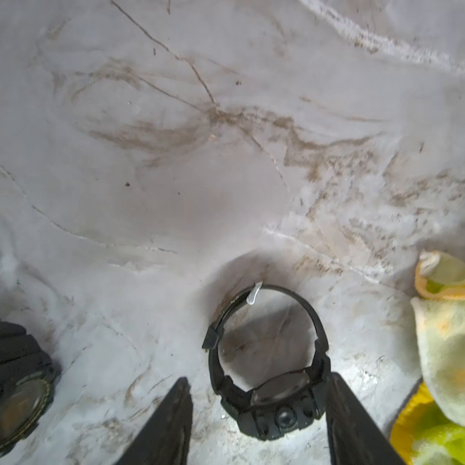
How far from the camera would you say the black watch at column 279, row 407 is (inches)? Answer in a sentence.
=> Seen from the camera, the black watch at column 279, row 407 lies at a depth of 5.3 inches.
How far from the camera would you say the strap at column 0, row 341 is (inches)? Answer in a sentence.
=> Seen from the camera, the strap at column 0, row 341 lies at a depth of 6.0 inches.
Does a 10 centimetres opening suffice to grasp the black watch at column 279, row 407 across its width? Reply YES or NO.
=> YES
